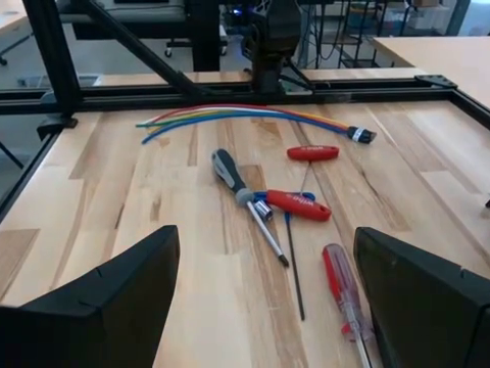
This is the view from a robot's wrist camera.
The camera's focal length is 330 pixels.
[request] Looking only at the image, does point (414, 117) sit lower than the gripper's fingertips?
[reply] no
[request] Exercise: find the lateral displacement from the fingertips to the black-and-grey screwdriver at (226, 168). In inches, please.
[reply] left by 1.1 inches
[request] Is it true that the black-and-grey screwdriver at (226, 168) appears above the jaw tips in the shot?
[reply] yes
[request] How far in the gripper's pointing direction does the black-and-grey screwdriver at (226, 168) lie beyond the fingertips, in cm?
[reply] 31.6 centimeters
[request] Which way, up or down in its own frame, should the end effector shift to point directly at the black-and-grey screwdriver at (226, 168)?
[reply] down
